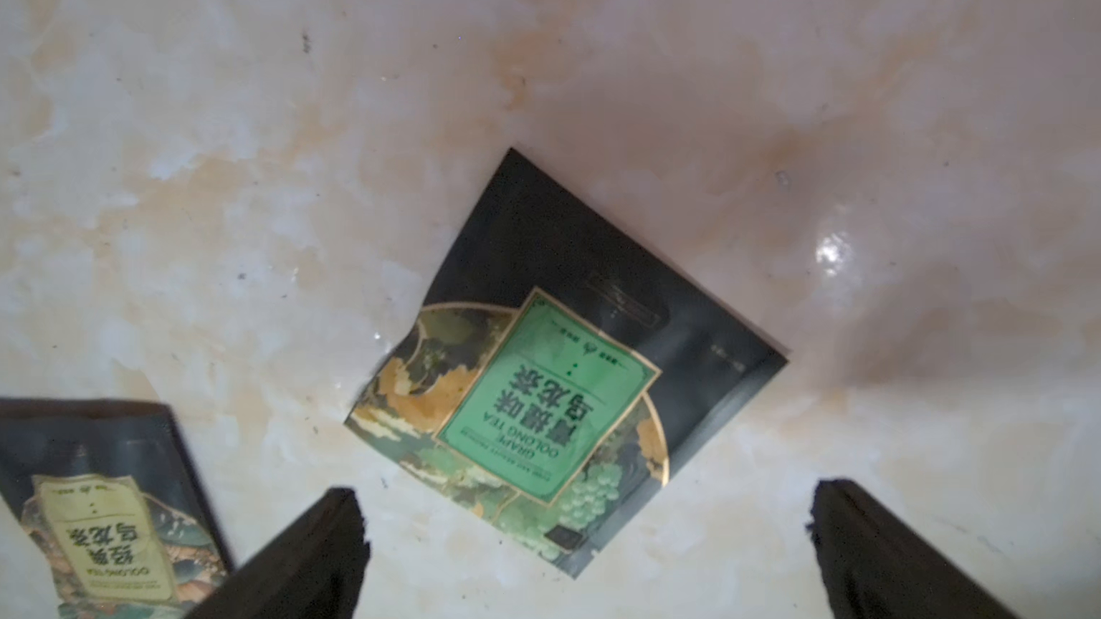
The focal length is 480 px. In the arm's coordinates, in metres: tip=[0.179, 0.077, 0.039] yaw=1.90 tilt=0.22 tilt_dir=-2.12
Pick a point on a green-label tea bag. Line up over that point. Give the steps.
Green-label tea bag: pixel (548, 391)
Where the gripper would land: (604, 415)
Error right in the image ≈ -0.015 m
Error up in the image ≈ 0.006 m
Image right, in the arm's axes = (cos(yaw), sin(yaw)) = (cos(1.90), sin(1.90)) = (-0.323, 0.946)
Image up, in the arm's axes = (-sin(yaw), cos(yaw)) = (-0.946, -0.323)
Move = error right · image right + error up · image up = -0.015 · (-0.323, 0.946) + 0.006 · (-0.946, -0.323) = (-0.001, -0.016) m
Target = tip + move = (0.179, 0.077) + (-0.001, -0.016) = (0.178, 0.061) m
Distance to move = √((-0.001)² + (-0.016)²) = 0.016 m
Lined up before the move (within 0.02 m)? 0.016 < 0.02, so yes
